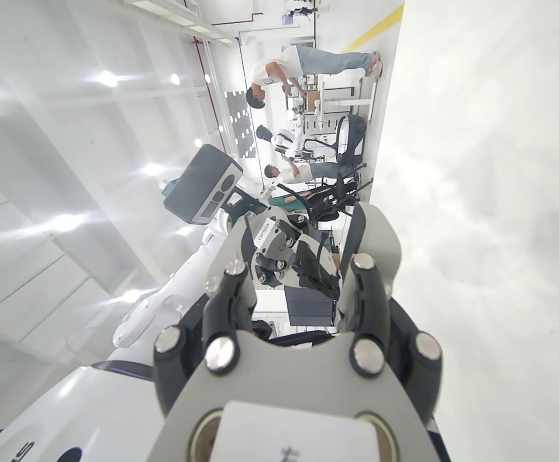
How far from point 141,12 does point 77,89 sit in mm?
2029

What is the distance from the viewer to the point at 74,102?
275.9cm

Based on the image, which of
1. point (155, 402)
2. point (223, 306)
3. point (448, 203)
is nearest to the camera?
point (223, 306)

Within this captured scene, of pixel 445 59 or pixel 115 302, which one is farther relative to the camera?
pixel 115 302

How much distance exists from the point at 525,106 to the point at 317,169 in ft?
9.370

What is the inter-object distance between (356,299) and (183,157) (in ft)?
17.480

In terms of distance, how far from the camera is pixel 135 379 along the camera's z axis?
356 millimetres

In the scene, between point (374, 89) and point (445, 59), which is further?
point (374, 89)

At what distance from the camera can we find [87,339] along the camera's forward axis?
3.047 m

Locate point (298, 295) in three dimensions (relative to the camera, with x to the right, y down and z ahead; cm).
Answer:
(3.4, 167.0, 409.0)

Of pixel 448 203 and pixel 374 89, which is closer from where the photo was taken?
pixel 448 203

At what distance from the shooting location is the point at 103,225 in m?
3.265

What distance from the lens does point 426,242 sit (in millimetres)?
256

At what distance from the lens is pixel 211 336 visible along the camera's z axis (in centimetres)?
6.3

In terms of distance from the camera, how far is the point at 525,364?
13.9 centimetres

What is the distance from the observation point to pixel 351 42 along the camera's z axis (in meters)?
3.304

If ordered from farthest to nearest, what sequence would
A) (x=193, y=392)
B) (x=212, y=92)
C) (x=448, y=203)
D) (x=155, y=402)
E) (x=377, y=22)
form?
(x=212, y=92)
(x=377, y=22)
(x=155, y=402)
(x=448, y=203)
(x=193, y=392)

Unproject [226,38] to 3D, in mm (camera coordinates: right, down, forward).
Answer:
(-1838, -4679, 5137)

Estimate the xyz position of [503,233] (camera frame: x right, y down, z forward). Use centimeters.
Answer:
(16.6, 1.4, 15.6)

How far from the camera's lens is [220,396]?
5.1 centimetres

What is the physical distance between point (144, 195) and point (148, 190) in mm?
142

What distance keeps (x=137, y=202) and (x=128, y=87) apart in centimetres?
202.6

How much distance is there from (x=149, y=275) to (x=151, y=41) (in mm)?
4509
